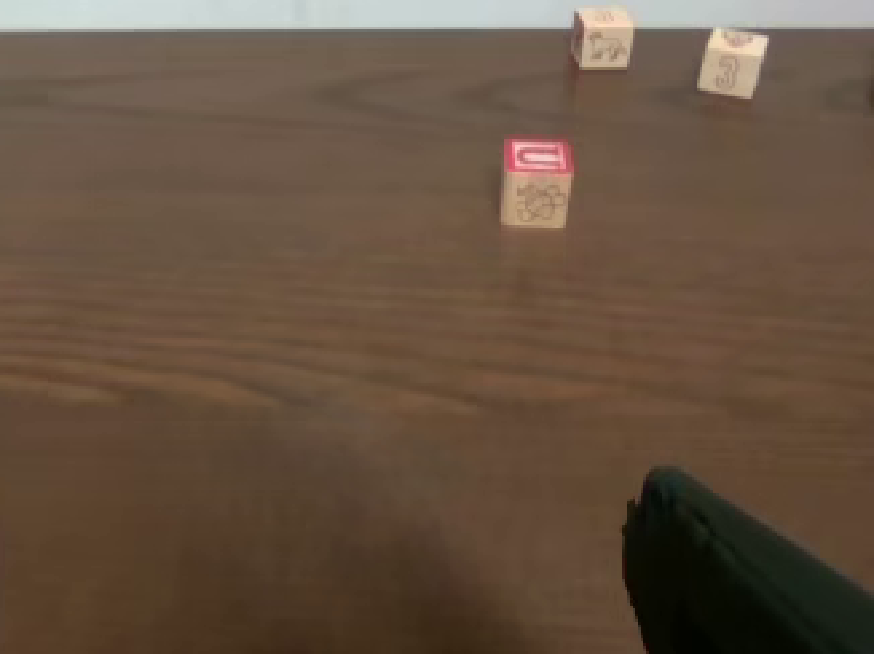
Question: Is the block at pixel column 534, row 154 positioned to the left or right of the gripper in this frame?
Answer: right

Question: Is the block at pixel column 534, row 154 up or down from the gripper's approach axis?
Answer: down

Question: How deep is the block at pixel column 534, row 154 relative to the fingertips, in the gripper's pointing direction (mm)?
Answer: 299

